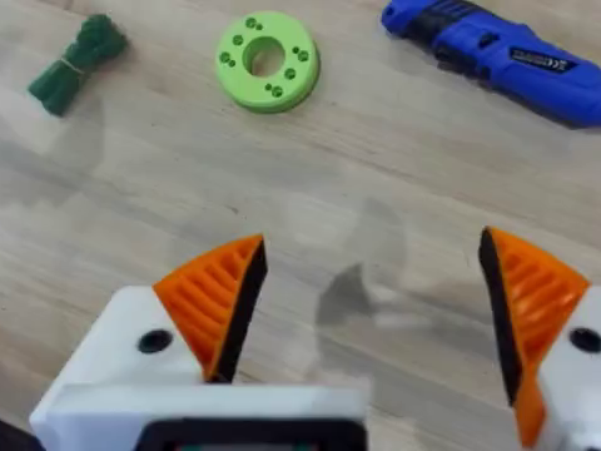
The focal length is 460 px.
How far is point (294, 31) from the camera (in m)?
0.400
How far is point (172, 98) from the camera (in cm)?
42.3
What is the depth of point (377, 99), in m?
0.407
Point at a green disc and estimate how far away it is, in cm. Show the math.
Position in the image: (269, 94)
Edge pixels: (215, 62), (318, 62)
Apparent span = 318 − 215 = 103 px
Real span ≈ 9.1 cm
Depth = focal length × real span ÷ apparent span = 460 × 9.1 ÷ 103 = 40.6 cm
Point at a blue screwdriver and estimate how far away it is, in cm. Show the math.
Position in the image: (486, 48)
Edge pixels: (504, 91), (532, 31)
Apparent span = √((532 − 504)² + (91 − 31)²) = 66 px
Real span ≈ 5.1 cm
Depth = focal length × real span ÷ apparent span = 460 × 5.1 ÷ 66 = 35.5 cm
